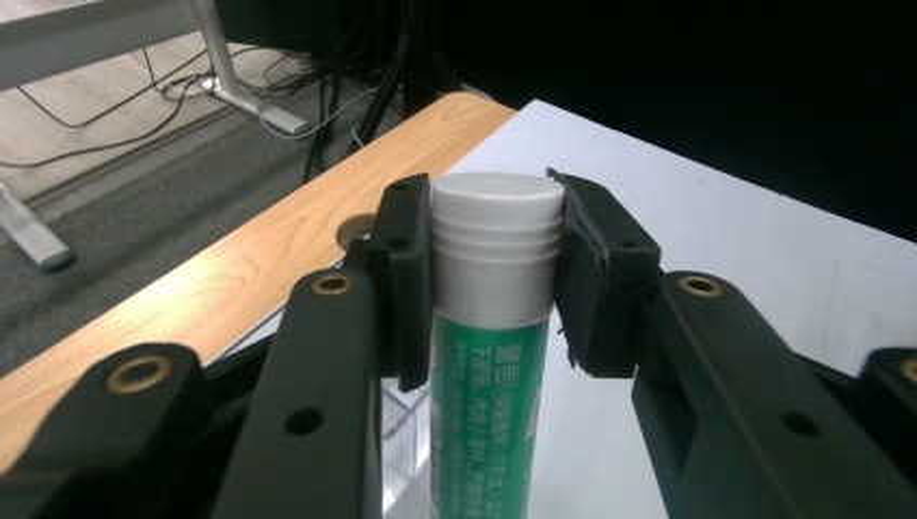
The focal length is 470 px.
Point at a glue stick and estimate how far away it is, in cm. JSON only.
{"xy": [494, 225], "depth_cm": 9.4}
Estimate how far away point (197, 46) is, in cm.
187.5
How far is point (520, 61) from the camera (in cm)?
115.3
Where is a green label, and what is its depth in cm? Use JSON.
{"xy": [487, 362], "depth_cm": 10.2}
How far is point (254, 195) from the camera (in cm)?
131.4
